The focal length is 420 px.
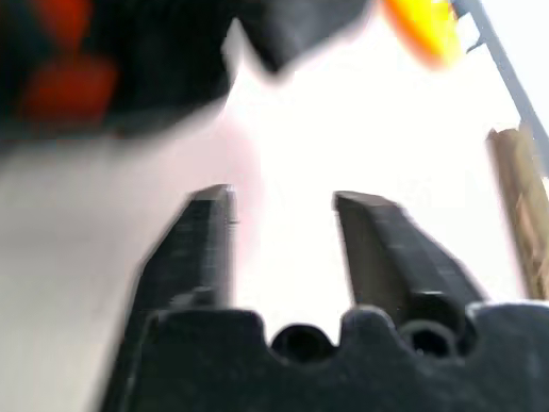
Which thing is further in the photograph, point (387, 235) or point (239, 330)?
point (387, 235)

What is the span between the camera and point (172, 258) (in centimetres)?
7.6

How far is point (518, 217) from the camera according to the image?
0.400 m

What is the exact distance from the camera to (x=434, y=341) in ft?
0.215

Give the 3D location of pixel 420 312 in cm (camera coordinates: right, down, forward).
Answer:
(2.5, 1.8, 7.3)

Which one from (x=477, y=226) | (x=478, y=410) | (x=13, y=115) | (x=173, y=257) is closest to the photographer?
(x=478, y=410)

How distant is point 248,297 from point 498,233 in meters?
0.320

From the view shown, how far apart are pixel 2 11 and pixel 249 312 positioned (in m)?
0.097

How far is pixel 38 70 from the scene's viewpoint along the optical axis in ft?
0.351

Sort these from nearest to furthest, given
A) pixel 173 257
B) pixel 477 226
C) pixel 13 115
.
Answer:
pixel 173 257
pixel 13 115
pixel 477 226

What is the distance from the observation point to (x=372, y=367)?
56 mm

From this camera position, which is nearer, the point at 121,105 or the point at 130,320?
the point at 130,320

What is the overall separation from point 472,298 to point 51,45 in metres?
0.113

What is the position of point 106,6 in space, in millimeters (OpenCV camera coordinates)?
(-44, -53, 107)

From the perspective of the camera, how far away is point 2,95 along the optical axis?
0.102m

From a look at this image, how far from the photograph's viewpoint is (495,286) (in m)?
0.330

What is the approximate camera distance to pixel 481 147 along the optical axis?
0.471 m

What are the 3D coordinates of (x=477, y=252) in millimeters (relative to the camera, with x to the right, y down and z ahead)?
(157, 36, 333)

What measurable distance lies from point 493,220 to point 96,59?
0.378 meters

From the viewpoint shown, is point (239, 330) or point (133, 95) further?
point (133, 95)

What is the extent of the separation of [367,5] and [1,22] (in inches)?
3.95

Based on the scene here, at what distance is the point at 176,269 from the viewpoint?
0.241 ft
